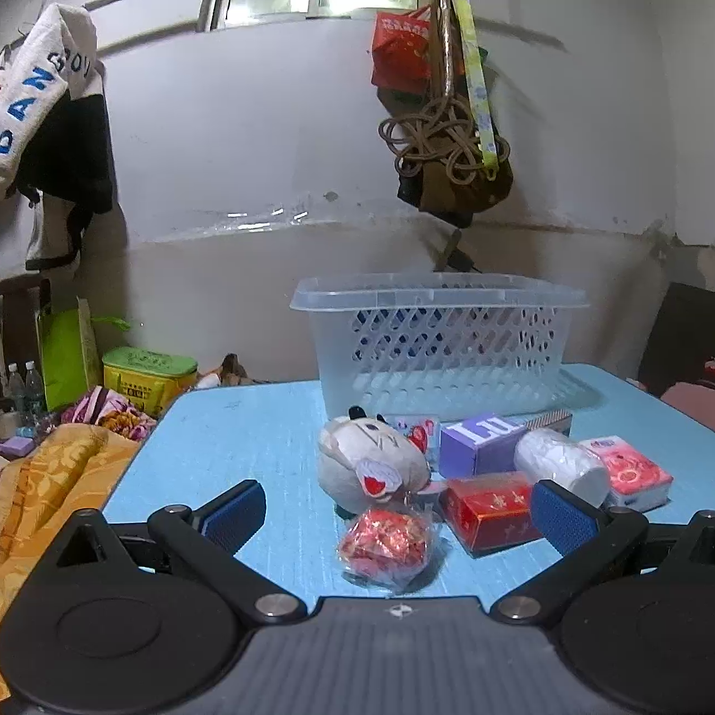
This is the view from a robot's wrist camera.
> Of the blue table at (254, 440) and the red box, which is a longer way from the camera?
blue table
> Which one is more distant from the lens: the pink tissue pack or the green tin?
green tin
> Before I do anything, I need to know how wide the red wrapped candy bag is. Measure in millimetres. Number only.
47
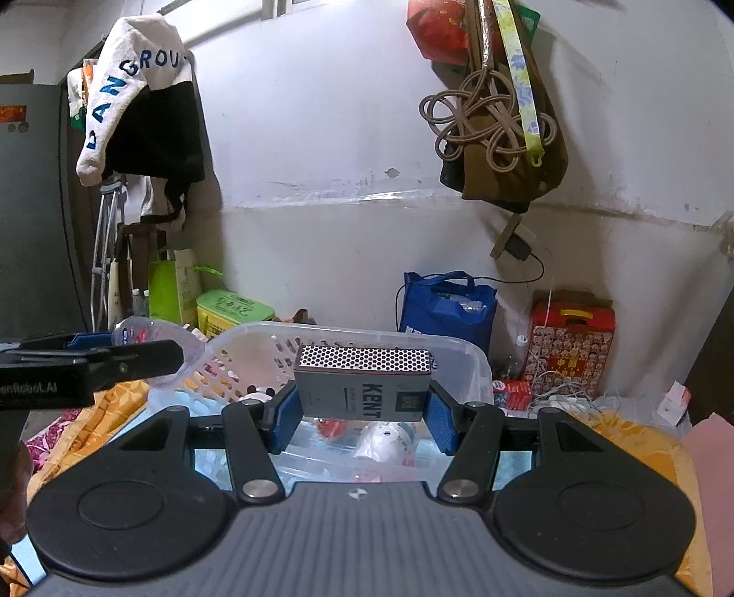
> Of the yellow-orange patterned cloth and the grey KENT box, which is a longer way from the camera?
yellow-orange patterned cloth
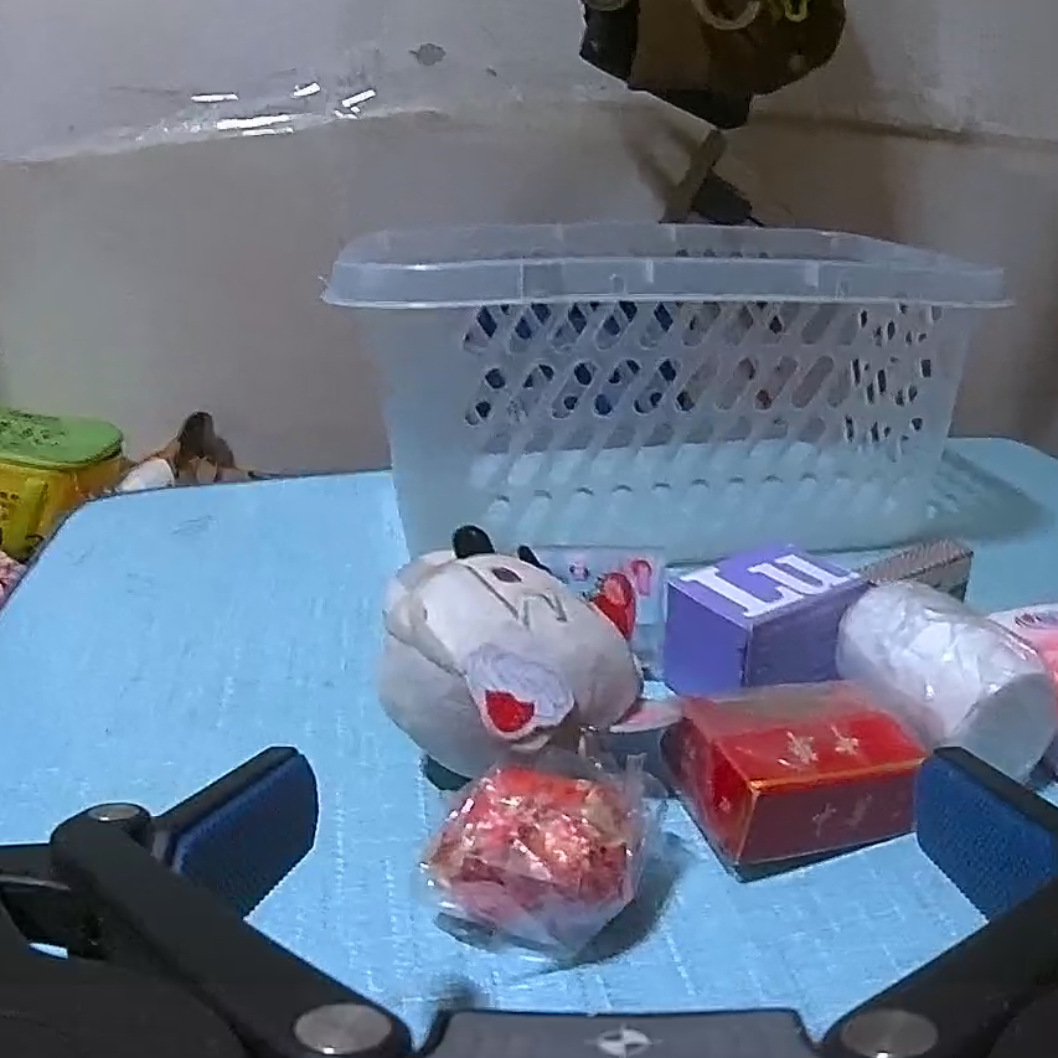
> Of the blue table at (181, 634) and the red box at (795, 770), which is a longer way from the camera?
blue table
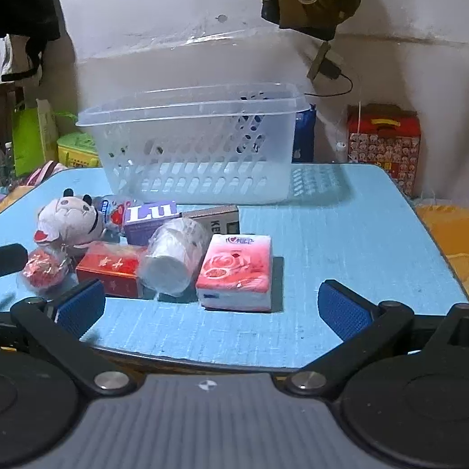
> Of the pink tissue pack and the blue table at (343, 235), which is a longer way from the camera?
blue table
